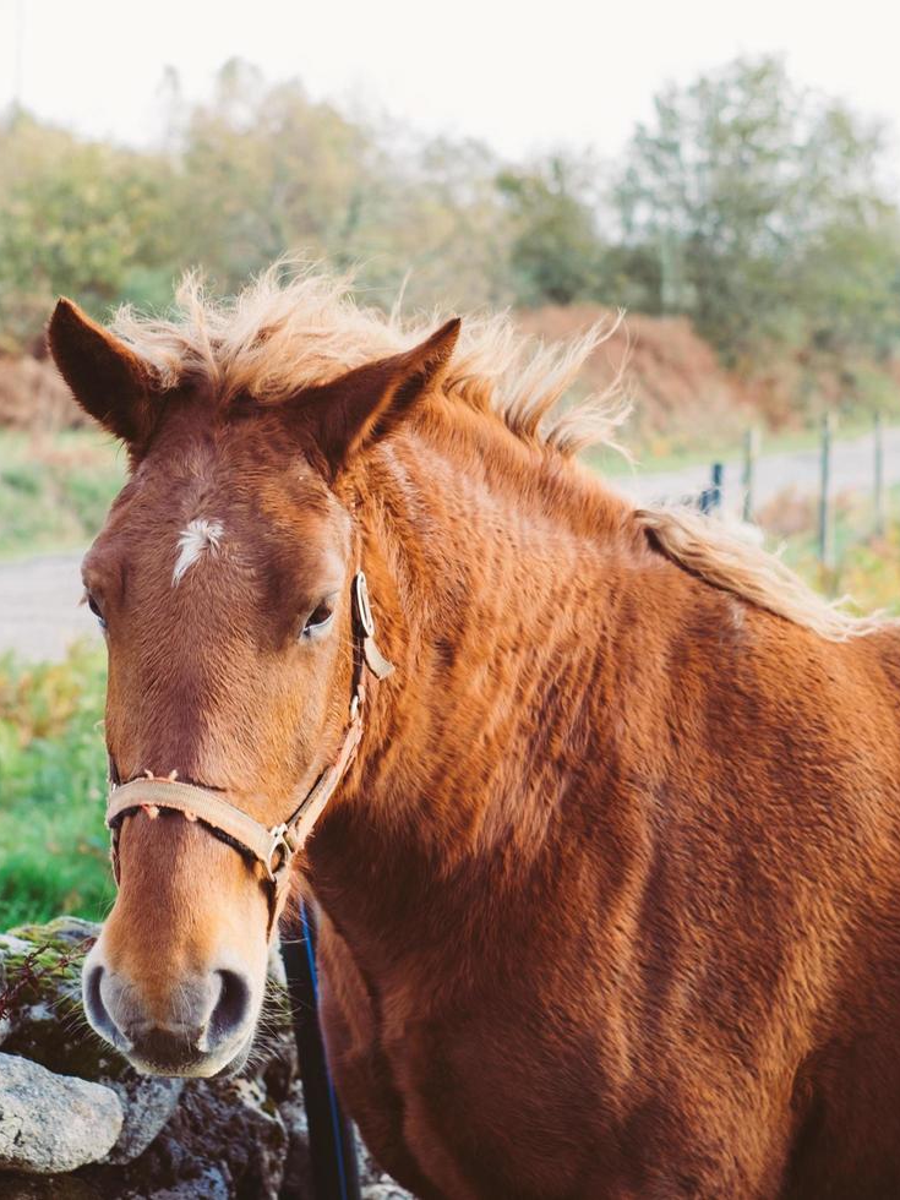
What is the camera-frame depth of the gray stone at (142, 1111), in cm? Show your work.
Opposite edges: (125, 1069), (125, 1165)
True span parallel to the image plane ≈ 24.8 cm
Apparent span = 1165 − 1069 = 96 px
Focal length ≈ 1230 px
Distance from the camera = focal length × true span / apparent span = 1230 × 24.8 / 96 = 317.8 cm
